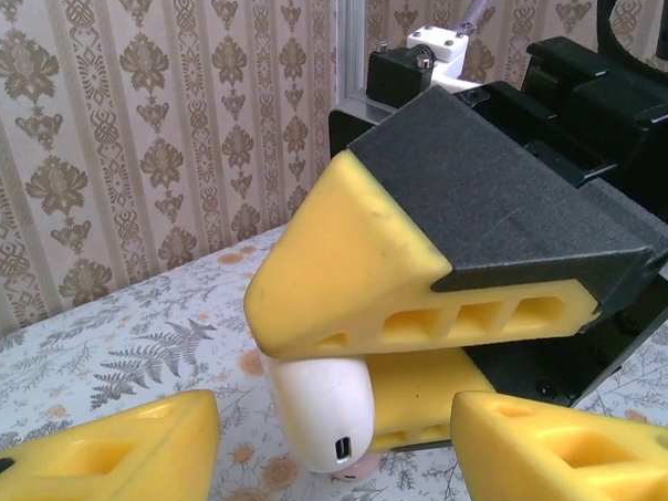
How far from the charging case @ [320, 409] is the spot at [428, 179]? 48 millimetres
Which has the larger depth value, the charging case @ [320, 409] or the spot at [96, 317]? the spot at [96, 317]
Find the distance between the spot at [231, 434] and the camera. 384 millimetres
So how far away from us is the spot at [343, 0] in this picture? 821 millimetres
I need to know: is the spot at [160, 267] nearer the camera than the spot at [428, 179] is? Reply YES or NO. NO
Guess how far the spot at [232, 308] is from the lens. 571 millimetres
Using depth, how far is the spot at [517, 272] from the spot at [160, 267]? 675 millimetres
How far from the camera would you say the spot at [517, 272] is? 67 millimetres
